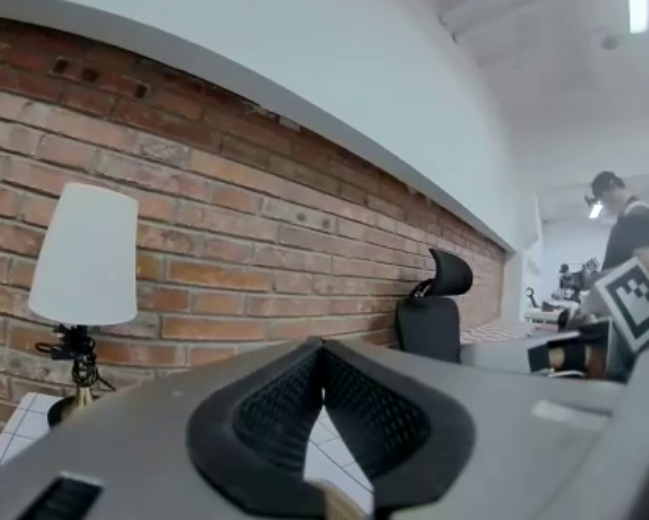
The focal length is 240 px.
> Compute the depth difference, the surface at 118,57 minus the surface at 90,232. Answer in cm. Digits only.
6.7
> Distance of the surface at 192,172 from the lens? Answer in cm. Digits only.
43.5
> Let me check the distance from the surface at 174,142 to the surface at 90,232. Answer in cm. Digits only.
28.1
> How far back from the lens is the surface at 174,142? Answer in cm. Digits only.
40.2
> Based on this photo, what's the distance between the surface at 192,199 and the surface at 192,172? Answer in cm. Digits only.
5.8
> Measure how far the surface at 441,22 and the surface at 118,57 are from each other. Answer in cm. Digits only.
188.6
> The surface at 192,199 closer than the surface at 441,22? (Y/N)
Y
> Looking at this photo, what's the depth of the surface at 109,270? Answer in cm. Digits only.
24.5
